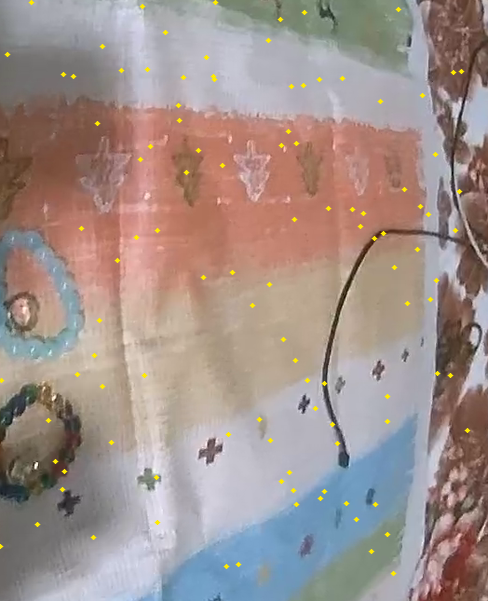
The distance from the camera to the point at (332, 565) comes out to 22 in.
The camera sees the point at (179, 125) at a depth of 14 in.
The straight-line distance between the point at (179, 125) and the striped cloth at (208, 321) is 5 in.
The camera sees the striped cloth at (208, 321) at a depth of 15 in.
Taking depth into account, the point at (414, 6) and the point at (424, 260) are 12 in apart.
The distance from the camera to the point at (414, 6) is 23 in.
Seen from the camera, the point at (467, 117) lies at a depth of 27 in.
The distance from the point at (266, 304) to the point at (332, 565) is 12 in.
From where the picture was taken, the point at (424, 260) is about 24 in away.
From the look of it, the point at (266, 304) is 17 in from the camera.
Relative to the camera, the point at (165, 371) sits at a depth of 14 in.
